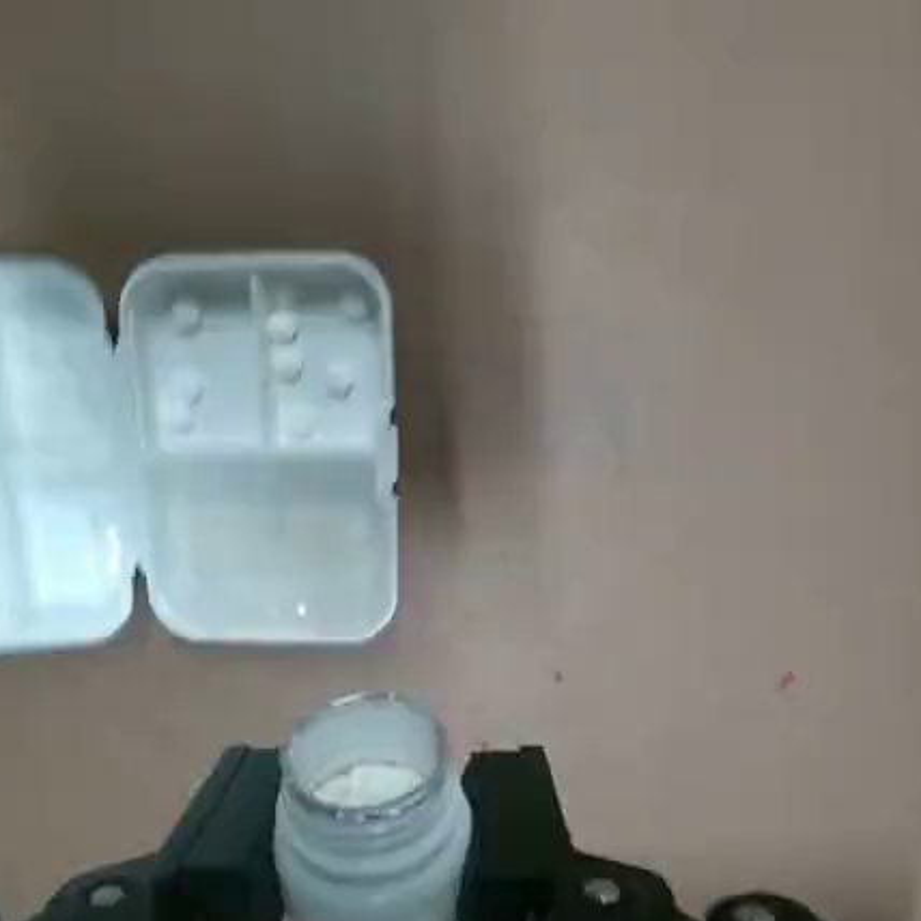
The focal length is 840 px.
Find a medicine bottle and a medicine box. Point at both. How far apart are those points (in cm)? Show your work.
Medicine bottle: pixel (366, 883), depth ≈ 11.0 cm
Medicine box: pixel (259, 551), depth ≈ 24.2 cm
Offset in the image plane ≈ 5.8 cm
Depth offset = 24.2 - 11.0 = 13.2 cm
Straight-line distance = √(offset in the image plane² + depth offset²) = √(5.8² + 13.2²) = 14.4 cm
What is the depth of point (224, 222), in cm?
23.5
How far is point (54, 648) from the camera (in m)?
0.27
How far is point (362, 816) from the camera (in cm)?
10.8
